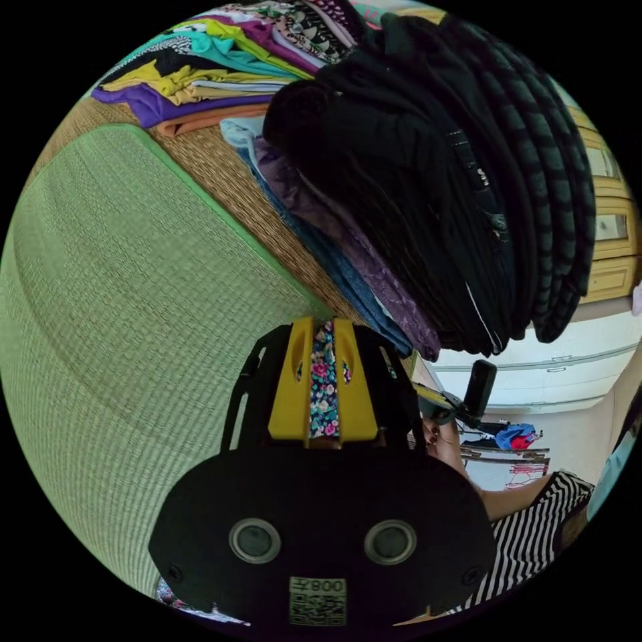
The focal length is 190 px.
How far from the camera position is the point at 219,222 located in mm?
154

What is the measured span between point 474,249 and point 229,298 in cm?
21.6

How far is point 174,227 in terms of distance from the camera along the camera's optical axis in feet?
0.408

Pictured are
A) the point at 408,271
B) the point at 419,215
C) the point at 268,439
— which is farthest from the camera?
the point at 408,271

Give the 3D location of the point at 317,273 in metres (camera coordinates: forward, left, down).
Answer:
(0.229, 0.007, -0.067)

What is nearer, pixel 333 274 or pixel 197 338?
pixel 197 338

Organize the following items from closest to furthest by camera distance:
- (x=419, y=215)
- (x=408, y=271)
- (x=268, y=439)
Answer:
(x=268, y=439) → (x=419, y=215) → (x=408, y=271)

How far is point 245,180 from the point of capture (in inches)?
6.80

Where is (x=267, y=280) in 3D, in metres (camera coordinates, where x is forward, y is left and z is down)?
(0.184, 0.058, -0.047)

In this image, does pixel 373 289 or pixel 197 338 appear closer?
pixel 197 338

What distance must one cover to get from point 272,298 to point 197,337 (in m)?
0.082

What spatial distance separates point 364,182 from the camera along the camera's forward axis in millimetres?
128

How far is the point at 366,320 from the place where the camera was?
0.272m

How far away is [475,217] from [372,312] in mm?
181

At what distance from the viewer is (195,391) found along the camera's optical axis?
0.424 feet

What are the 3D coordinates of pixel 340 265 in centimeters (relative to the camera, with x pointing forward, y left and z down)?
(22.1, -2.0, -7.4)

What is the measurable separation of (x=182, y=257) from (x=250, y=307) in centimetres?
7.9

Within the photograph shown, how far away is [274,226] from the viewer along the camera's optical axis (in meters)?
0.194

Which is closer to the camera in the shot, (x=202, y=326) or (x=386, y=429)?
(x=386, y=429)

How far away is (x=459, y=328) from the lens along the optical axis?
0.212 m

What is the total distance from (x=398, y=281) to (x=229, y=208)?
205mm

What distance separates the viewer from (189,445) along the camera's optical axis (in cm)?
11.6

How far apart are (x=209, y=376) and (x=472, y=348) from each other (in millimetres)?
328
